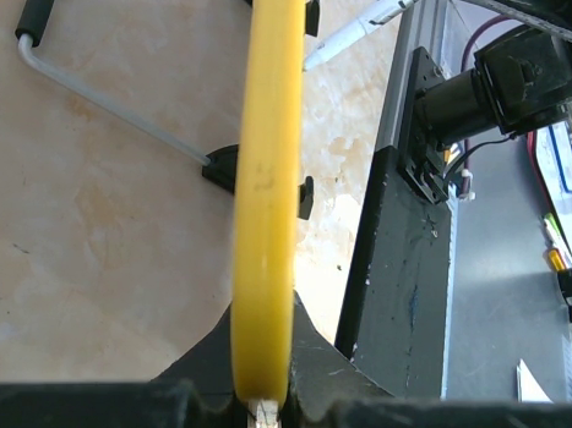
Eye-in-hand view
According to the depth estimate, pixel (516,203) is 70.5 cm from the camera.
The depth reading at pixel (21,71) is 20.0 cm.
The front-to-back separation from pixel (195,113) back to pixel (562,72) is 15.0 cm.
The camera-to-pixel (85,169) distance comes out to 21.0 cm.
